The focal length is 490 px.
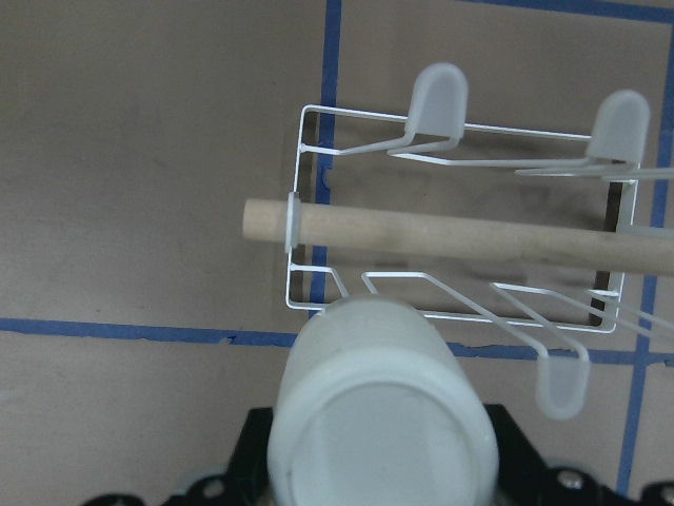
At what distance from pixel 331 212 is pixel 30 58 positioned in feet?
0.880

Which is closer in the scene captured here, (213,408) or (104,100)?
(104,100)

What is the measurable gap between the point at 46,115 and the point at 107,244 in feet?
0.294

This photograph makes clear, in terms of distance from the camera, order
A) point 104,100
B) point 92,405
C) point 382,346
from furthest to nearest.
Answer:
point 92,405, point 104,100, point 382,346

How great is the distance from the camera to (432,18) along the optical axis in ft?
1.043

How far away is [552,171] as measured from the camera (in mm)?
329

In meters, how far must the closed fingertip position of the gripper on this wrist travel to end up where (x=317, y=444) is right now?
0.030

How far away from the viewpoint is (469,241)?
160mm

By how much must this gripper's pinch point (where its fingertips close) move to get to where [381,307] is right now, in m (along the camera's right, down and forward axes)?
(0.003, -0.038, 0.015)

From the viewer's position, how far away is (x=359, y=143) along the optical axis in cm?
32.3

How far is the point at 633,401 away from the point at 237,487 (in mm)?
348

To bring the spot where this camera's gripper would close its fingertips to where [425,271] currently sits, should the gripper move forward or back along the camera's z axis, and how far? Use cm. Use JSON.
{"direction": "forward", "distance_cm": 17.7}

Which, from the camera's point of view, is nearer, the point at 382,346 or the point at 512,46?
the point at 382,346

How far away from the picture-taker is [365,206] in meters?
0.329

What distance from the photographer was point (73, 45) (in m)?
0.308

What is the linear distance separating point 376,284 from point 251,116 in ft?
0.456

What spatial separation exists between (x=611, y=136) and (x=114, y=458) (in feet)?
1.167

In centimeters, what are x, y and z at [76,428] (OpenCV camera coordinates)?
(-18.2, 12.1, 33.7)

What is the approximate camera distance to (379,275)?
1.093ft

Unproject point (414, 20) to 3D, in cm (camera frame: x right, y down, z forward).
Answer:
(4.9, -15.1, 31.8)

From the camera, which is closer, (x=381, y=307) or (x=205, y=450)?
(x=381, y=307)

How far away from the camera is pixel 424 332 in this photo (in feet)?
0.535

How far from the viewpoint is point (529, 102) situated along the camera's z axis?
1.074 ft

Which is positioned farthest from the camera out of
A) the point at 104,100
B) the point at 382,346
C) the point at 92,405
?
the point at 92,405

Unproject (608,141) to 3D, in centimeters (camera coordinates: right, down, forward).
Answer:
(9.6, -4.0, 17.4)

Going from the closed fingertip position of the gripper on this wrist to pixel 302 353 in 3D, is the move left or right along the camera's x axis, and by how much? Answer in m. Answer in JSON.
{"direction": "left", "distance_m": 0.023}

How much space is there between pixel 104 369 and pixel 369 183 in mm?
219
